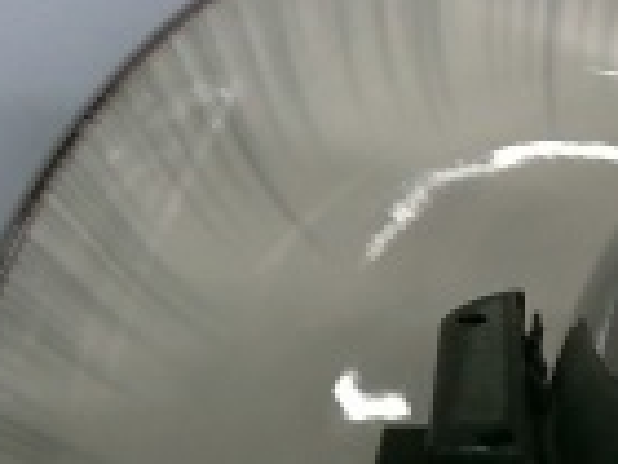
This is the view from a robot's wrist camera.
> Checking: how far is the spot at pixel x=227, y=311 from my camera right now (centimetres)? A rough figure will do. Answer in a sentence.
The estimated depth of the spot at pixel x=227, y=311 from the camera is 12 centimetres.
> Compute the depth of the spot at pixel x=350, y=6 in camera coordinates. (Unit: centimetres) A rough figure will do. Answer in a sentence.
The estimated depth of the spot at pixel x=350, y=6 from the camera is 13 centimetres.
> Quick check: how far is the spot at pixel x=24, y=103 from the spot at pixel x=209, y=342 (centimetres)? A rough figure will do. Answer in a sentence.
As the crow flies, the spot at pixel x=24, y=103 to the spot at pixel x=209, y=342 is 5 centimetres.
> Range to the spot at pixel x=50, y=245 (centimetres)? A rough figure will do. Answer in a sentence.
The spot at pixel x=50, y=245 appears at a camera distance of 10 centimetres.
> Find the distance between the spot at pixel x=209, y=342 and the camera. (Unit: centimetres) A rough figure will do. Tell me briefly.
The spot at pixel x=209, y=342 sits 12 centimetres from the camera.
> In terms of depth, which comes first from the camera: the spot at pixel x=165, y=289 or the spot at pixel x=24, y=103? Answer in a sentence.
Of the spot at pixel x=165, y=289 and the spot at pixel x=24, y=103, the lower depth value goes to the spot at pixel x=165, y=289.
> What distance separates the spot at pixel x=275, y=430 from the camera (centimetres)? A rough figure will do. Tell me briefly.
The spot at pixel x=275, y=430 sits 12 centimetres from the camera.
